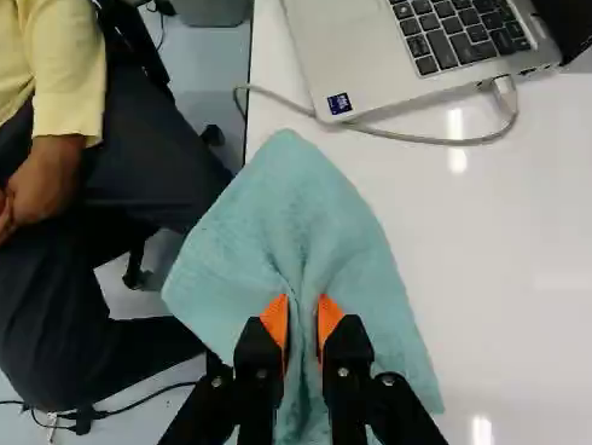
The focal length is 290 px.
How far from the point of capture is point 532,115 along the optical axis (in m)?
0.258

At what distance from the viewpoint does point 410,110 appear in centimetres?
26.6

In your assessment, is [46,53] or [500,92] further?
[46,53]

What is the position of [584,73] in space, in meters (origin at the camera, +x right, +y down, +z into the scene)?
(0.264, -0.136, 0.269)

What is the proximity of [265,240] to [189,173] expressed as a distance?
12.45 inches

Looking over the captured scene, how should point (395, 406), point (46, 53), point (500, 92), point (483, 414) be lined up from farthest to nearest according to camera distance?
1. point (46, 53)
2. point (500, 92)
3. point (483, 414)
4. point (395, 406)

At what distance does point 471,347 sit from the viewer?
0.658 ft

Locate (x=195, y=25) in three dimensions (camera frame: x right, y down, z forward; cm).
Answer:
(-44.2, -85.6, 137.3)

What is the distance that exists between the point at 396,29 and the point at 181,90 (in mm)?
1211

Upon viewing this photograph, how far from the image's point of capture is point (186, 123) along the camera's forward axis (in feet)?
1.713

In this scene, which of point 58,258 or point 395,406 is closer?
point 395,406

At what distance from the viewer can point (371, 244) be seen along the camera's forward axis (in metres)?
0.202

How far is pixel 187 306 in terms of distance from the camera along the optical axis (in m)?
0.199

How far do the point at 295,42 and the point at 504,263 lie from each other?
26.2 cm

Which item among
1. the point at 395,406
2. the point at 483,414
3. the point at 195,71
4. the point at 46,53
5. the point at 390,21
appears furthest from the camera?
the point at 195,71

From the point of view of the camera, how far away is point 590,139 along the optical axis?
24.8 centimetres

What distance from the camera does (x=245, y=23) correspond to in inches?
53.64

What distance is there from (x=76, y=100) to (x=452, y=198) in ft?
1.689

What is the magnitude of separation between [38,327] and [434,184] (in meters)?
0.566

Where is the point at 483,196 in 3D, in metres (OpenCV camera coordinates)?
(0.155, -0.021, 0.237)

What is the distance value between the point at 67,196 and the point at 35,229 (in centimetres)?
7.7

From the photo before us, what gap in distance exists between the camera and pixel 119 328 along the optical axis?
51.7 centimetres

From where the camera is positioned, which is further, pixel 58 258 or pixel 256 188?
pixel 58 258
